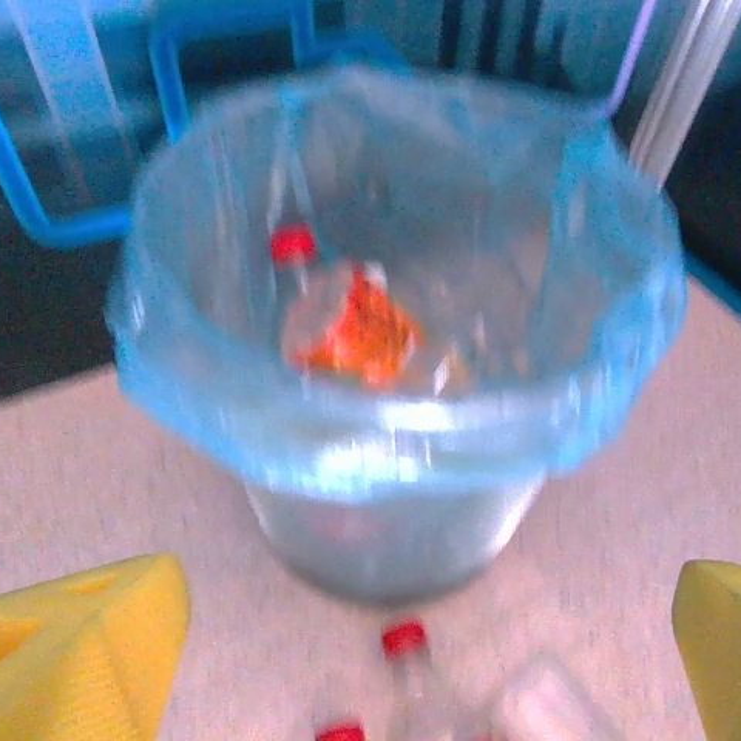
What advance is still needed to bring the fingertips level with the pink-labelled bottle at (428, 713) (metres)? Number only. 0.162
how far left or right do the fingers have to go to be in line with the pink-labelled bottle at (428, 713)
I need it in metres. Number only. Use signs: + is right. 0.001
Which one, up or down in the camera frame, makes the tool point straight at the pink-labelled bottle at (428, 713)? down
